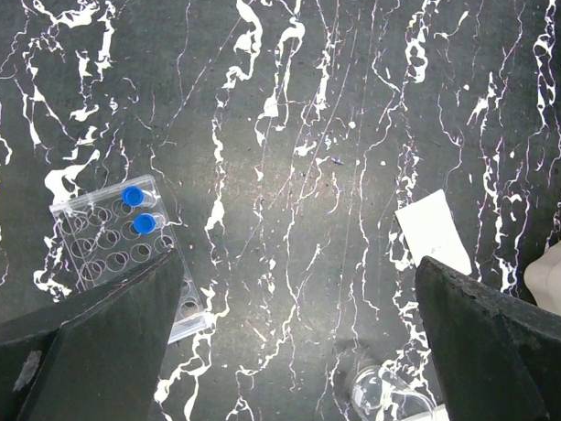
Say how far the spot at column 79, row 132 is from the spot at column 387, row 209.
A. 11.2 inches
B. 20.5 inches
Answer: A
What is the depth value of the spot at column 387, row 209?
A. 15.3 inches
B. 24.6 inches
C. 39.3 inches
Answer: A
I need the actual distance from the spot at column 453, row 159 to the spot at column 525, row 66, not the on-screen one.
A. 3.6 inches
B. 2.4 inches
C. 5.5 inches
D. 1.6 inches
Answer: C
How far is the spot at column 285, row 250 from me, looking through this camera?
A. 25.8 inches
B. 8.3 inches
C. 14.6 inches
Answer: C
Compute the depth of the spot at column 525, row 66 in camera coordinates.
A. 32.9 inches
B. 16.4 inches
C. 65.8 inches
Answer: B
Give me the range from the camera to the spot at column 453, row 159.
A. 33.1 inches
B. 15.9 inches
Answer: B
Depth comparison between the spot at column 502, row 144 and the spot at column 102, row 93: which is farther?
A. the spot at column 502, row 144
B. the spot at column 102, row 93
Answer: A
